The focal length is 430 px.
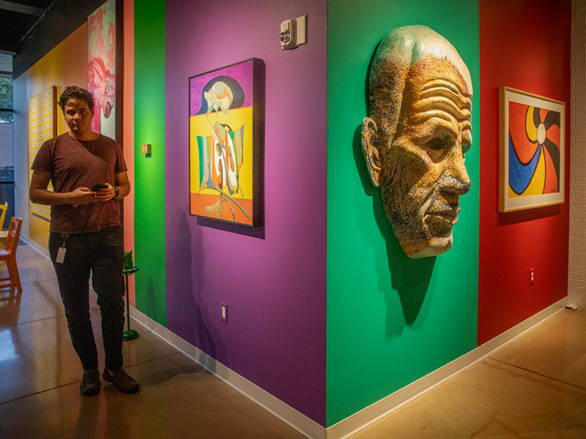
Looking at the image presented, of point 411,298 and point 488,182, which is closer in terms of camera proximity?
point 411,298

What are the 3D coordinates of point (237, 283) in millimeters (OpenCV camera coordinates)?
(-317, 367, 2490)

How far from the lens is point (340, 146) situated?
195 centimetres

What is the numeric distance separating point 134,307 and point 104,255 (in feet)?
4.68

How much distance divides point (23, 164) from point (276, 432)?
7279 millimetres

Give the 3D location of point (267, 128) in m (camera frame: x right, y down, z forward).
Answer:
(-0.13, -0.47, 2.22)

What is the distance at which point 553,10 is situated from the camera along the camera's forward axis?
12.1 feet

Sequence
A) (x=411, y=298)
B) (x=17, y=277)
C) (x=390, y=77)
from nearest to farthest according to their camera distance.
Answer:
(x=390, y=77) < (x=411, y=298) < (x=17, y=277)

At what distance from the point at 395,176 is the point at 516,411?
1.42 m

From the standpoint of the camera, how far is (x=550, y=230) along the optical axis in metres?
3.81

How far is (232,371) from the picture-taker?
8.39ft

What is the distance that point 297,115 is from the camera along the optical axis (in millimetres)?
2029

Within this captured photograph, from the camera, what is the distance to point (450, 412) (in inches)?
90.1

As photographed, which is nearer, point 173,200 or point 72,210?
point 72,210

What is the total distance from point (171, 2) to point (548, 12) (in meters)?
3.04

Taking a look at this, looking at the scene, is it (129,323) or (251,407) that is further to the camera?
(129,323)

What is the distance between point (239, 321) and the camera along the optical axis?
2498 millimetres

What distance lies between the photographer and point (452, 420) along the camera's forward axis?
221 cm

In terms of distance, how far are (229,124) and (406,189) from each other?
1.02 m

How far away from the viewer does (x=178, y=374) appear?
8.85 feet

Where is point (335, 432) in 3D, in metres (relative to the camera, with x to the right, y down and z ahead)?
(0.20, 0.99, 2.02)

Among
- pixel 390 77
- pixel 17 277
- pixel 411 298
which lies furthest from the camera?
pixel 17 277

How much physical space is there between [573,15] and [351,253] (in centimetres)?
362
